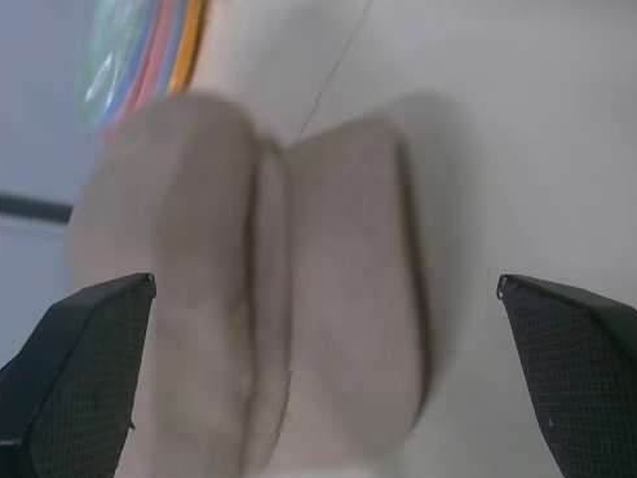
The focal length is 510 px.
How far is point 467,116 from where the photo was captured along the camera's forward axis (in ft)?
0.65

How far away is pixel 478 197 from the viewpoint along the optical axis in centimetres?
18.5

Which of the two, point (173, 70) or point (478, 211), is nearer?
point (478, 211)

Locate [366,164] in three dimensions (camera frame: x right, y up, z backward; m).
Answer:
(0.019, 0.030, -0.210)

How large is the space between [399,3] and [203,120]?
0.368 feet

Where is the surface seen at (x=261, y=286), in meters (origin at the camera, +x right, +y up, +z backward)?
(-0.023, -0.019, -0.204)

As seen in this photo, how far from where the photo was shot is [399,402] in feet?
0.62

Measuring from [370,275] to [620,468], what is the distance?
5.04 inches

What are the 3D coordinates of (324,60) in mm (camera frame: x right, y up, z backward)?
(3, 104, -299)

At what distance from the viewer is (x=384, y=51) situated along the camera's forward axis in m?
0.25

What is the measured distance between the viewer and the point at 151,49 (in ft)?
1.53

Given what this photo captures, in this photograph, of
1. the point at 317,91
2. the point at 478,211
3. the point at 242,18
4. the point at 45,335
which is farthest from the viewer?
the point at 242,18

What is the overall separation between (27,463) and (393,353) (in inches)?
5.89

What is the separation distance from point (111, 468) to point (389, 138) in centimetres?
16.9

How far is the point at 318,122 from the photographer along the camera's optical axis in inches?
11.51

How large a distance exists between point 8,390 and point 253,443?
16.0 centimetres

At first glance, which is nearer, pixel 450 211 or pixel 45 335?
pixel 45 335

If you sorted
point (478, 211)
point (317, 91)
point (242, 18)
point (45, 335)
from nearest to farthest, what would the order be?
point (45, 335) → point (478, 211) → point (317, 91) → point (242, 18)

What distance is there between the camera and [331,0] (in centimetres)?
30.4

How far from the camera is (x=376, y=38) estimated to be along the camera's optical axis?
25.9 cm

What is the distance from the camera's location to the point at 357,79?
0.877 feet

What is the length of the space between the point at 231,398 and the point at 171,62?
14.26 inches
